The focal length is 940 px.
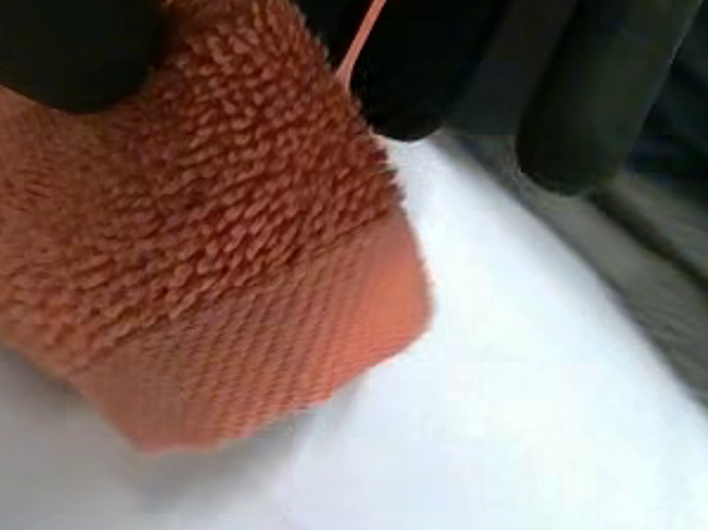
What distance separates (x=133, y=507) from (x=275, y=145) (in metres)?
0.058

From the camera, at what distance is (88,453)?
0.434ft

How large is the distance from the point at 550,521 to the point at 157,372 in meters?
0.106

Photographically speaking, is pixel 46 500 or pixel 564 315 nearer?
pixel 46 500

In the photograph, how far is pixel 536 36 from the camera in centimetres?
21.6

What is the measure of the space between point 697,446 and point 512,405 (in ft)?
0.240

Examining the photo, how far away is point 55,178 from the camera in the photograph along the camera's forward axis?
4.35 inches

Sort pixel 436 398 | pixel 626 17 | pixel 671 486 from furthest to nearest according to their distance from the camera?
pixel 671 486 → pixel 436 398 → pixel 626 17

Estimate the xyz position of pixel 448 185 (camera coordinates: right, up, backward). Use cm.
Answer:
(2.4, 2.1, -24.1)

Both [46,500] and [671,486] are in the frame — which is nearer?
[46,500]

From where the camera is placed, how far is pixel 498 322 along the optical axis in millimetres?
222

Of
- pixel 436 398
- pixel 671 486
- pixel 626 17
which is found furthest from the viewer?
pixel 671 486

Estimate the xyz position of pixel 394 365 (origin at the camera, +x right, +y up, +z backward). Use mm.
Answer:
(8, -19, -189)

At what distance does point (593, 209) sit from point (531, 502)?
0.309 feet

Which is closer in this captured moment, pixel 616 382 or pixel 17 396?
pixel 17 396

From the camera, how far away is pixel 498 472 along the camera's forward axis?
19.2cm

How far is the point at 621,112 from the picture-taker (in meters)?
0.120

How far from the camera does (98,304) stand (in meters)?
0.115

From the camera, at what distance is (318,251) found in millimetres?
115

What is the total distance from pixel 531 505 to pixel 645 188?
95 mm

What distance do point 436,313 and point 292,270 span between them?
97mm

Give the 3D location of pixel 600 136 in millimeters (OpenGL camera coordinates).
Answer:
(31, 17, -120)

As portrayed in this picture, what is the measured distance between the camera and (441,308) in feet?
0.689
